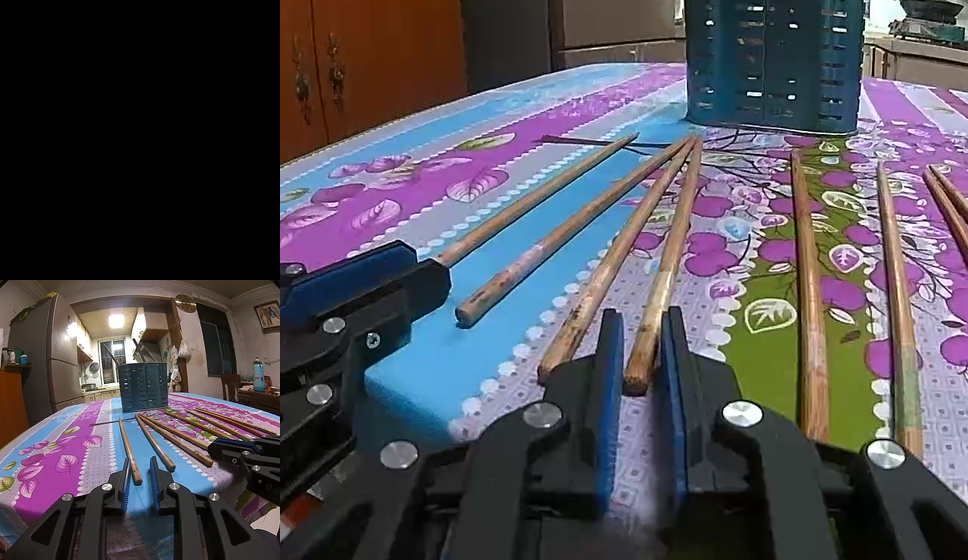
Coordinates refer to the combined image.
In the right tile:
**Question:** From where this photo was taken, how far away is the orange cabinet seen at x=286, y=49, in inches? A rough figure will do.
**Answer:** 24 inches

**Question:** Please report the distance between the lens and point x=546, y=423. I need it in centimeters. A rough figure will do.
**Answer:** 8 centimeters

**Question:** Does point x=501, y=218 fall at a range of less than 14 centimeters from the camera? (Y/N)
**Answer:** N

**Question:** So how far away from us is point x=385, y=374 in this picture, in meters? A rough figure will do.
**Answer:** 0.12 meters

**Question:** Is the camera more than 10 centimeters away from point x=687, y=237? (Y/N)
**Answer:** Y

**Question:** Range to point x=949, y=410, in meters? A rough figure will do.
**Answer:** 0.10 meters

